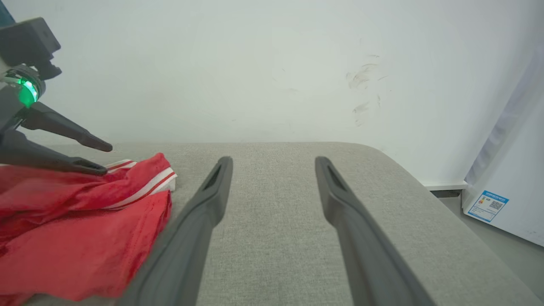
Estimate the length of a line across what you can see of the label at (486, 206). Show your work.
Physical size ≈ 10.6 cm
Opposite edges: (478, 218), (497, 194)
Size in pixels = √((497 - 478)² + (218 - 194)²) = 31 px
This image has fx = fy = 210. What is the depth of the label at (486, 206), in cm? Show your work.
Distance = focal length · physical size / size in pixels = 210 · 10.6 / 31 = 71.8 cm
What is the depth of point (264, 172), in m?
0.332
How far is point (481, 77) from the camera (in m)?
0.605
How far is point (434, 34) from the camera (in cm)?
53.4
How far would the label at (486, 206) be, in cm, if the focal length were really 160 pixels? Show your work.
Distance = focal length · physical size / size in pixels = 160 · 10.6 / 31 = 54.7 cm
